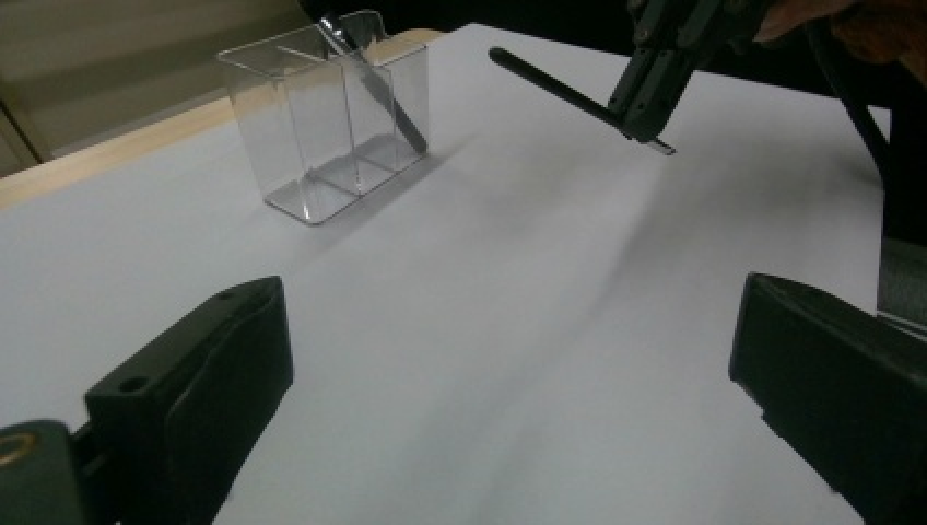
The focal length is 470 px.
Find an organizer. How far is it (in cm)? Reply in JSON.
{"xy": [329, 101], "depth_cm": 27.8}
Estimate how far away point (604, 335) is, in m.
0.249
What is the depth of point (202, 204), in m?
0.329
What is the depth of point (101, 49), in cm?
120.1
